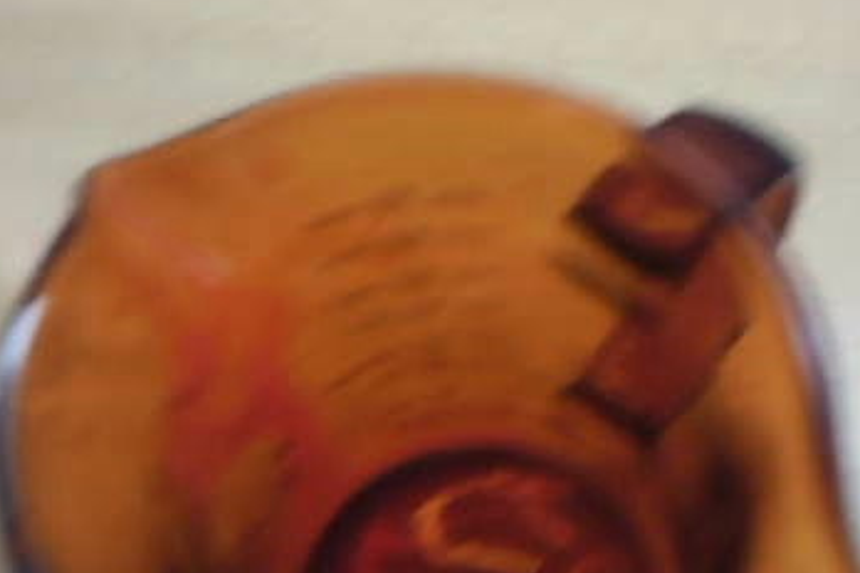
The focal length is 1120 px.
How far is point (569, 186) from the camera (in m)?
0.10
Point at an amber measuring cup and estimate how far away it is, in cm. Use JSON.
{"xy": [416, 455], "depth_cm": 13.8}
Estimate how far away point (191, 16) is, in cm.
18.3
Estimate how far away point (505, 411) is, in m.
0.13
